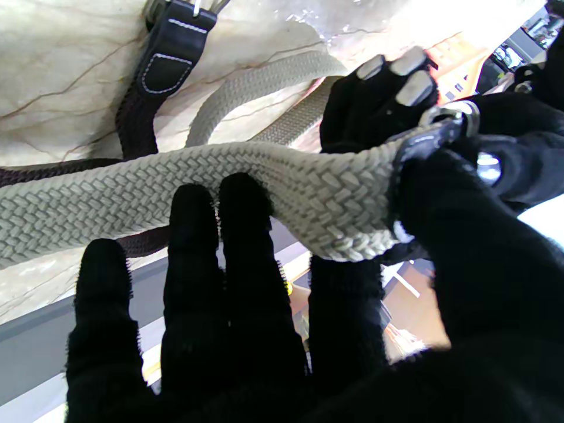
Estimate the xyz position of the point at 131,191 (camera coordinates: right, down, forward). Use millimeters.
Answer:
(-62, -8, 127)

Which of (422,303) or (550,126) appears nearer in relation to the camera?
(550,126)

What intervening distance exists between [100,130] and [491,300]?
223mm

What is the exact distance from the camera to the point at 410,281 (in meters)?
0.86

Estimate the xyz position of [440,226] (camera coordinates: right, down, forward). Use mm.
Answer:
(32, 3, 69)

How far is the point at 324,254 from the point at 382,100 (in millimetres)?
108

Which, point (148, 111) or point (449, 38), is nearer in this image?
point (148, 111)

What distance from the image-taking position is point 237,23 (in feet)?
0.67

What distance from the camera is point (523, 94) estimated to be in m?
0.19

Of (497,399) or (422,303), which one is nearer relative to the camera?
(497,399)

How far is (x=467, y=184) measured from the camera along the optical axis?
0.07 m

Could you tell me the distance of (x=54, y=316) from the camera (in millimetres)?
375

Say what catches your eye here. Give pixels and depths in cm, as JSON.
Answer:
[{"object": "beige woven belt", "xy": [116, 193], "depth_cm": 12.7}]

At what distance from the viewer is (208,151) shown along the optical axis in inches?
4.75

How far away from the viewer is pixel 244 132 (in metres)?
0.34

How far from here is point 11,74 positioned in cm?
13.8

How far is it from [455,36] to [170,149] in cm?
50.8
